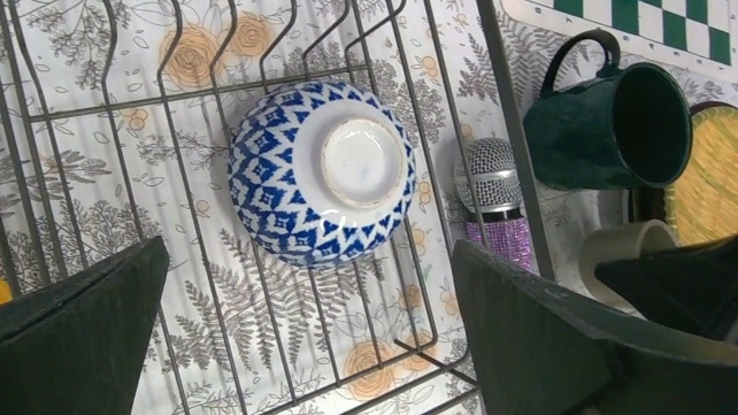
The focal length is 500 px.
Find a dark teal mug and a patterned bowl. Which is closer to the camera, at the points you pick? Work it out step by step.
Dark teal mug: at (608, 125), depth ≈ 32.7 cm
Patterned bowl: at (321, 162), depth ≈ 24.8 cm
Compare the depths: 24.8 < 32.7
Closer: patterned bowl
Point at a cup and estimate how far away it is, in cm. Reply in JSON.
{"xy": [629, 240], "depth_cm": 35.6}
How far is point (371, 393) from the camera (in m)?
0.34
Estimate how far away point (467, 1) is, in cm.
39.7
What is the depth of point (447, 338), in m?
0.37
